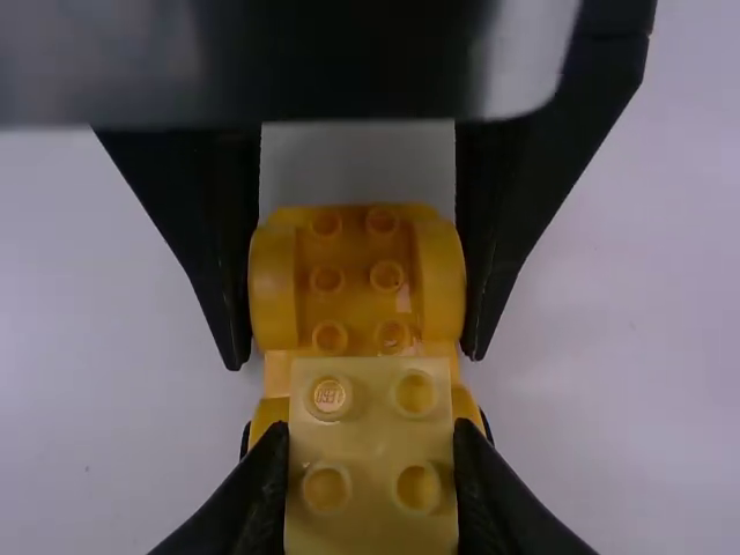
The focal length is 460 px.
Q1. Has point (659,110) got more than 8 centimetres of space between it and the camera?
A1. yes

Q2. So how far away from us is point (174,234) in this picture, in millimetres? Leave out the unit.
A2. 97

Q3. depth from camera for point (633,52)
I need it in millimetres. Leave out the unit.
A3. 73

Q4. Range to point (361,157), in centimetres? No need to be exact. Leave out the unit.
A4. 16

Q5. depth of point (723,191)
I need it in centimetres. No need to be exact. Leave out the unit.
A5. 16

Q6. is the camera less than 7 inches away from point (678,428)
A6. yes

